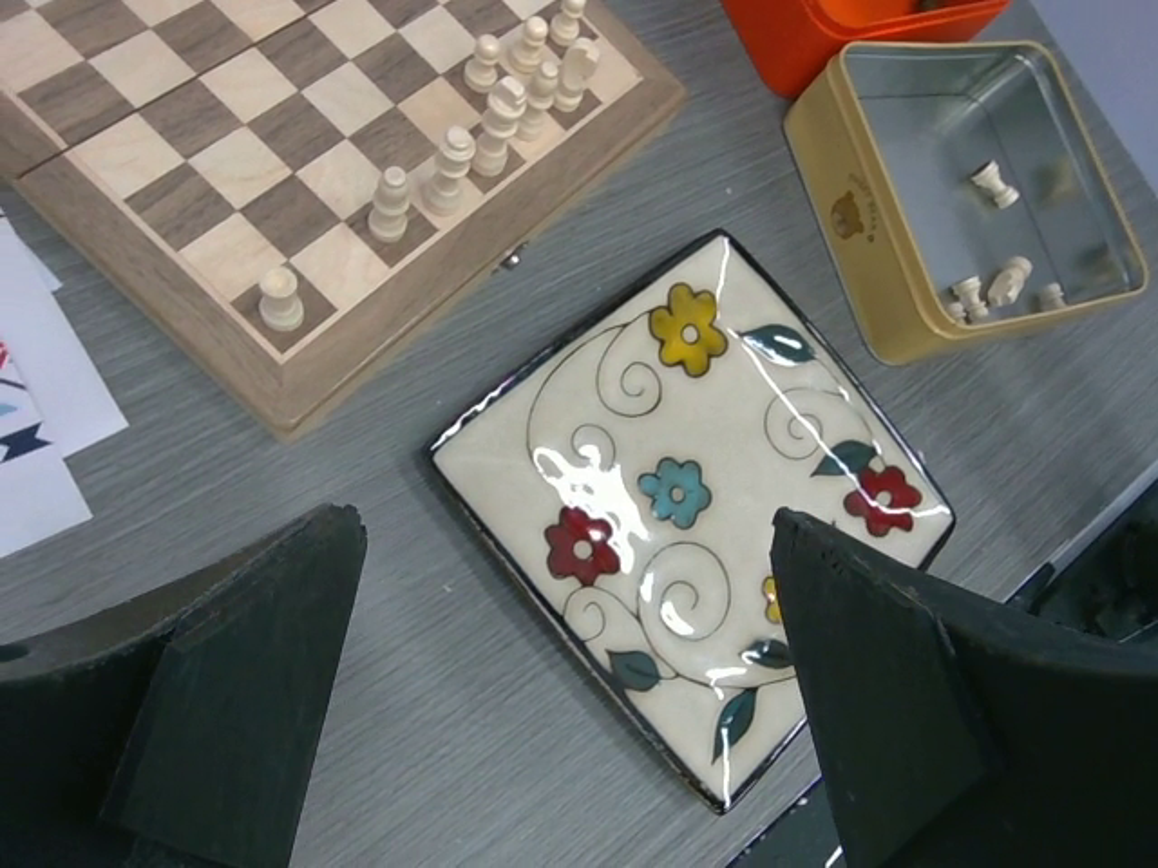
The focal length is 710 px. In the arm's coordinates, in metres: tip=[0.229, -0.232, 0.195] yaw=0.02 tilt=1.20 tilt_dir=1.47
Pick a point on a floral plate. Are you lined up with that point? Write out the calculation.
Floral plate: at (628, 469)
Going straight down, the gripper lands at: (444, 597)
Offset right in the image ~ 0.082 m
Offset up in the image ~ 0.062 m
Image right, in the arm's axes = (cos(yaw), sin(yaw)) = (cos(0.02), sin(0.02)) = (1.000, 0.020)
Image up, in the arm's axes = (-sin(yaw), cos(yaw)) = (-0.020, 1.000)
Move = offset right * image right + offset up * image up = 0.082 * (1.000, 0.020) + 0.062 * (-0.020, 1.000) = (0.081, 0.064) m
Target = tip + move = (0.229, -0.232) + (0.081, 0.064) = (0.310, -0.168) m
Length of the move = sqrt(0.081**2 + 0.064**2) = 0.103 m
Lined up (within 0.02 m)? 0.103 >= 0.02, so no
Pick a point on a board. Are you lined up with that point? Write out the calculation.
Board: at (230, 167)
Going straight down, the gripper lands at: (444, 597)
Offset right in the image ~ -0.106 m
Offset up in the image ~ 0.176 m
Image right, in the arm's axes = (cos(yaw), sin(yaw)) = (cos(0.02), sin(0.02)) = (1.000, 0.020)
Image up, in the arm's axes = (-sin(yaw), cos(yaw)) = (-0.020, 1.000)
Move = offset right * image right + offset up * image up = -0.106 * (1.000, 0.020) + 0.176 * (-0.020, 1.000) = (-0.110, 0.174) m
Target = tip + move = (0.229, -0.232) + (-0.110, 0.174) = (0.119, -0.058) m
Length of the move = sqrt((-0.110)**2 + 0.174**2) = 0.206 m
Lined up (within 0.02 m)? 0.206 >= 0.02, so no
